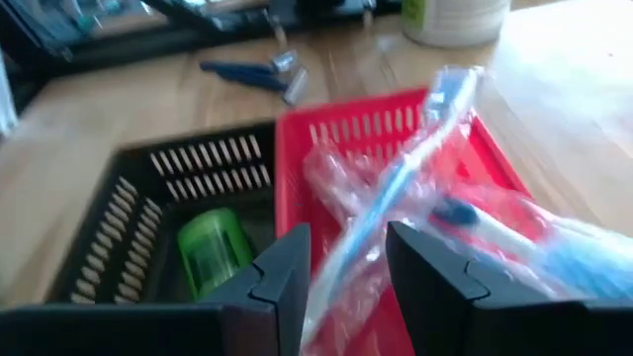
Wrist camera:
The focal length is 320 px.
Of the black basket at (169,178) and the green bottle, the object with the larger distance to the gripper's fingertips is the black basket.
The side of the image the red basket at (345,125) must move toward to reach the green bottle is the left.
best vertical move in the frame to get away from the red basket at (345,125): down
